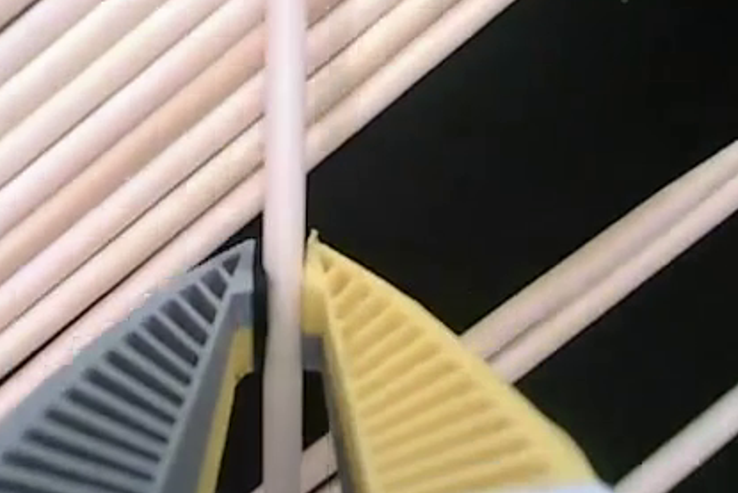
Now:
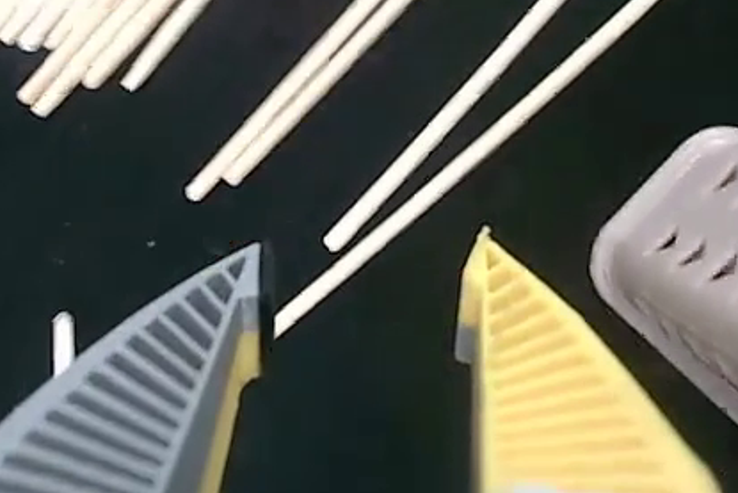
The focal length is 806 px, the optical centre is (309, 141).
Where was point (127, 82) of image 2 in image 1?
out of view
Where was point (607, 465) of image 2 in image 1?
on the gripper
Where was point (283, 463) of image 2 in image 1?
out of view
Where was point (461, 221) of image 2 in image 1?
out of view
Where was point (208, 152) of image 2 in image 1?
out of view
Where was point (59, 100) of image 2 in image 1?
out of view
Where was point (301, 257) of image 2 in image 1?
out of view
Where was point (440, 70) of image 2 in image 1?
out of view
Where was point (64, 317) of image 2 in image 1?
out of view
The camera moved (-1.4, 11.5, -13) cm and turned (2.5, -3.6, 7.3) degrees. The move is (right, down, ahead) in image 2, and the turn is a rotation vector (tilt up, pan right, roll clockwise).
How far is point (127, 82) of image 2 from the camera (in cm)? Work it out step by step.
In image 1: out of view, so can't triangulate
Depth ~ 26.0 cm
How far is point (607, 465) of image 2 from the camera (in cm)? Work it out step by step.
In image 1: it moves with the camera, so can't triangulate
Depth ~ 8.5 cm
